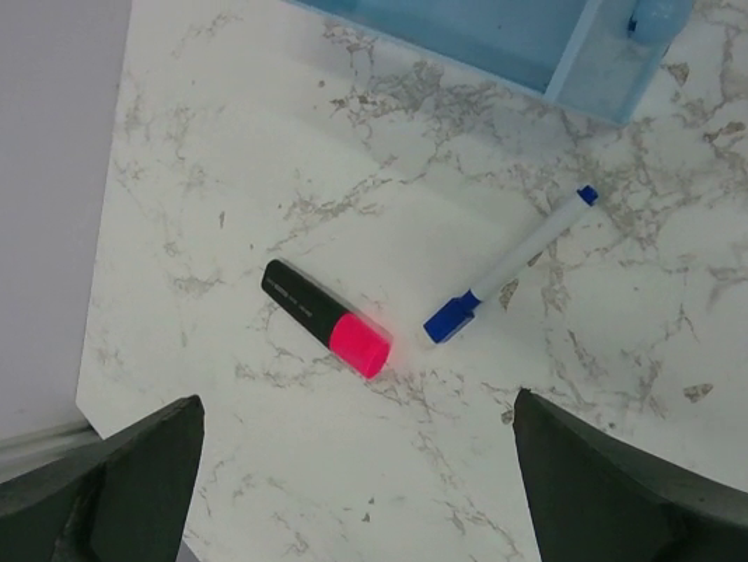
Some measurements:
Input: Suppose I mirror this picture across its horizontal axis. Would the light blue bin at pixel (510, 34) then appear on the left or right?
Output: Right
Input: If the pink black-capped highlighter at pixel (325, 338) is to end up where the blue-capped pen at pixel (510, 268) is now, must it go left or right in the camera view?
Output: Right
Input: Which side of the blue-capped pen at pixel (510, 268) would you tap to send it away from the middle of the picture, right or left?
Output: Left
